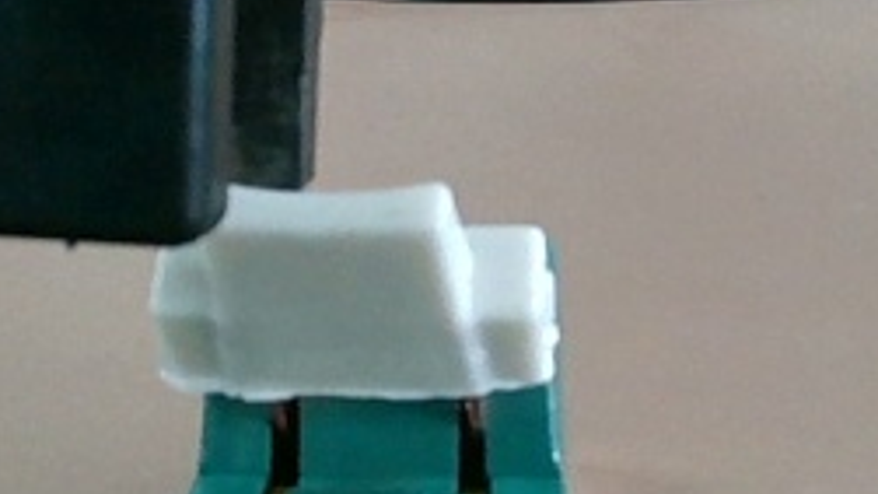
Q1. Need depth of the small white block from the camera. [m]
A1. 0.144 meters.

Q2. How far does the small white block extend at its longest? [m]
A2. 0.045 meters.

